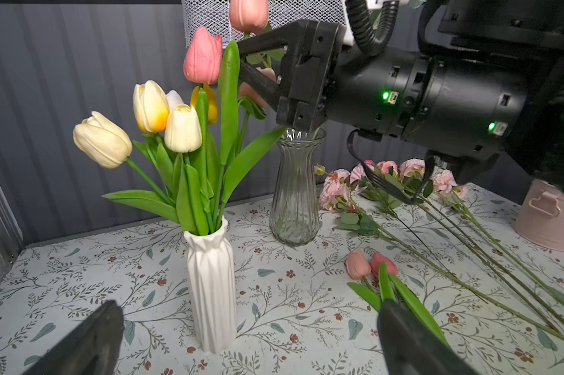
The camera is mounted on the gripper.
To approach the white vase from its side facing toward the gripper, should you come in from the left or right, in the camera's view?
Options: right | left
Answer:
right
Turn this photo upside down. Is the gripper then to the right or left of the white vase?
Options: right | left
Answer:
left
